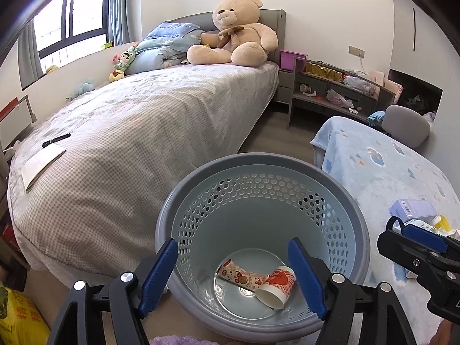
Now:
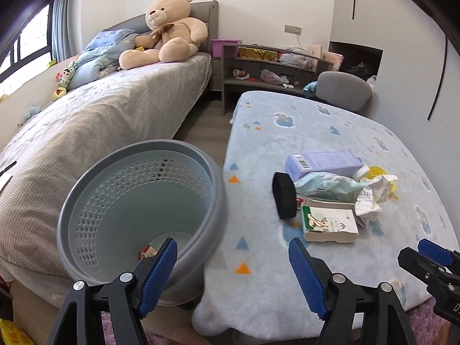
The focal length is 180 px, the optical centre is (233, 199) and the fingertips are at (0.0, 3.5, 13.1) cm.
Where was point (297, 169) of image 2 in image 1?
[404, 215]
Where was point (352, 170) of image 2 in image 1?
[431, 218]
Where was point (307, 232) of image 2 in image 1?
[409, 272]
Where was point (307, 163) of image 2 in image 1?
[409, 210]
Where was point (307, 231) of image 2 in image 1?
[408, 272]
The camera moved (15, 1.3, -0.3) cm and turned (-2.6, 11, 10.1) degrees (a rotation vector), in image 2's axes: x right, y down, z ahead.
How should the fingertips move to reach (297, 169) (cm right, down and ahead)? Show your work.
Match in image 1: (404, 215)
Lens distortion: too large to triangulate
Depth by eye ~ 24.9 cm
Right of the camera ~ 9.5 cm
Down from the camera ~ -4.4 cm
Offset = (right, down, depth) - fingertips = (9.5, -4.4, 24.9) - (0.0, 3.5, 13.1) = (9.5, -7.9, 11.8) cm
Between the fingers? no
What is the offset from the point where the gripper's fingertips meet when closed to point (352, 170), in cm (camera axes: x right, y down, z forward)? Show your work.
Match in image 1: (431, 218)
Lens distortion: too large to triangulate
Depth by eye ~ 26.7 cm
Right of the camera ~ 21.4 cm
Down from the camera ~ -5.2 cm
Offset = (right, down, depth) - fingertips = (21.4, -5.2, 26.7) - (0.0, 3.5, 13.1) = (21.4, -8.7, 13.6) cm
Between the fingers? no
